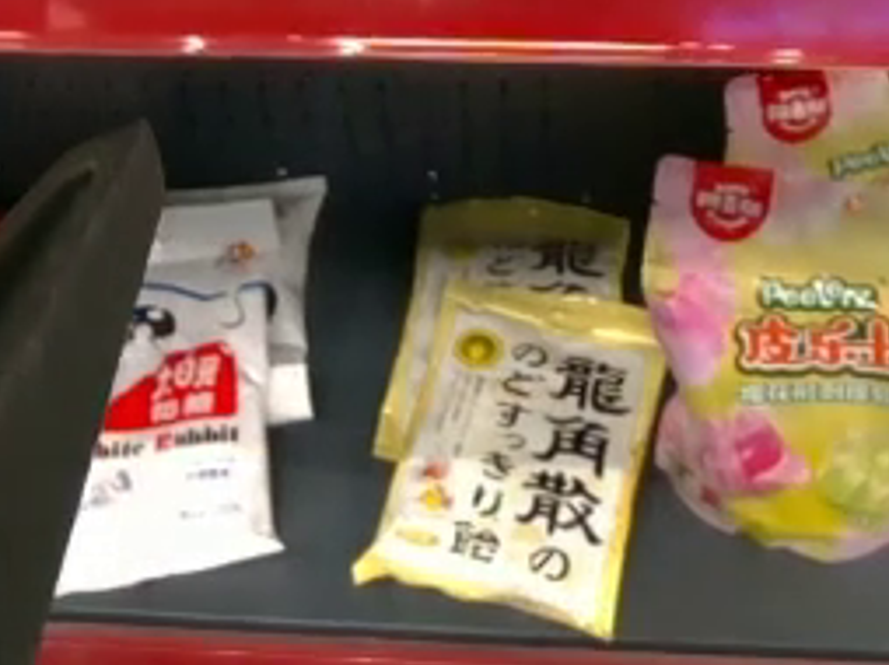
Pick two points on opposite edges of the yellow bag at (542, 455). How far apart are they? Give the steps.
True size ~ 11.9 cm
Edges: (419, 427), (637, 477)
Size in pixels = sqrt((637 - 419)**2 + (477 - 427)**2) = 224 px
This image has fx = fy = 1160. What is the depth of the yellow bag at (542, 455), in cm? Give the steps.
Depth = focal length * true size / size in pixels = 1160 * 11.9 / 224 = 61.6 cm
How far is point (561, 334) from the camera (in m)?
0.66
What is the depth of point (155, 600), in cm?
58.1
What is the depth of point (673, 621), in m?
0.57
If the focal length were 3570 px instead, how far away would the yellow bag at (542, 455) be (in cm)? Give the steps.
Depth = focal length * true size / size in pixels = 3570 * 11.9 / 224 = 189.7 cm
